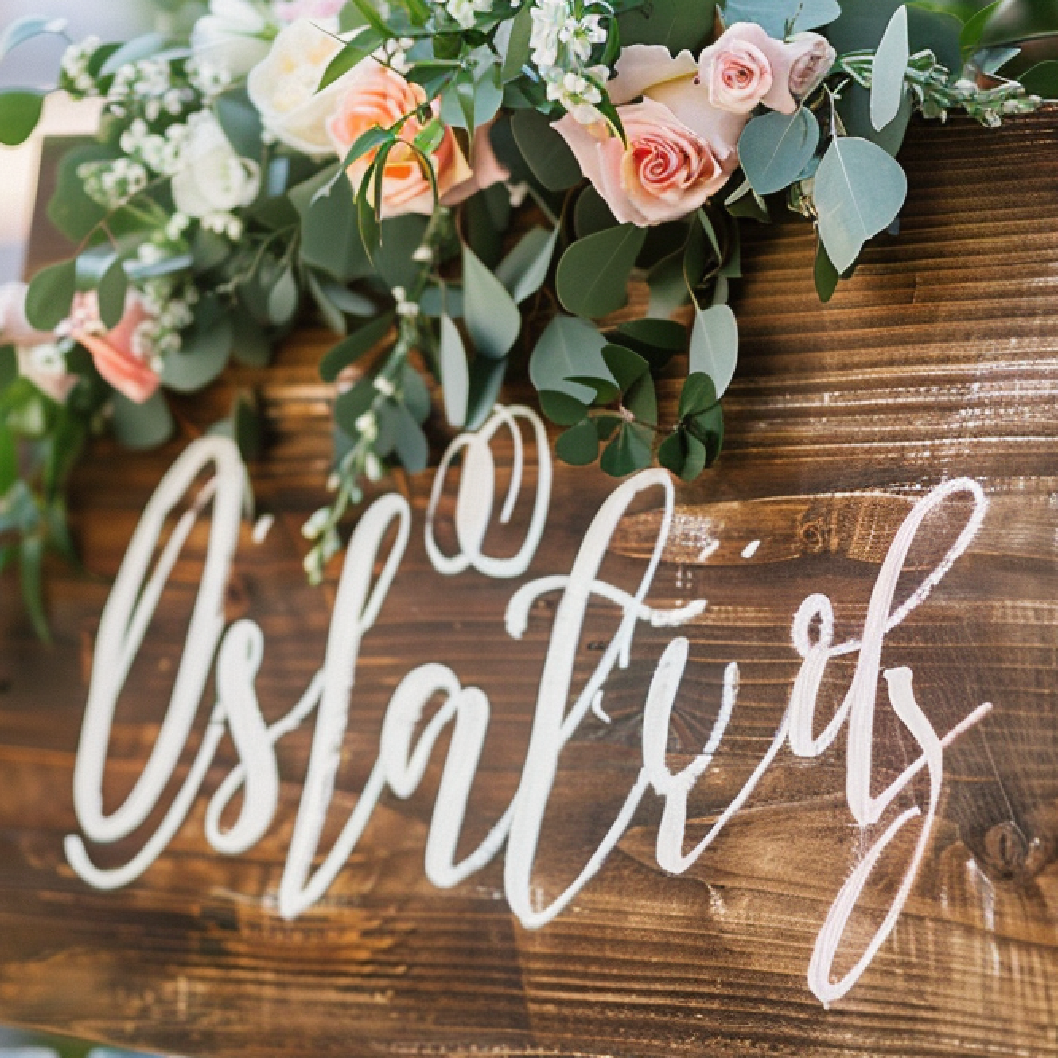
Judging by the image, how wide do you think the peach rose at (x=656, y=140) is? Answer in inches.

approximately 2.7 in

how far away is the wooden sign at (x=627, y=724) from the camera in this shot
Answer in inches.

approximately 47.1 in

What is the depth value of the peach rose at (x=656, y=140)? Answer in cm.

approximately 114.1 cm

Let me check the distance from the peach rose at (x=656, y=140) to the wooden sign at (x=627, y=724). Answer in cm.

approximately 22.9 cm

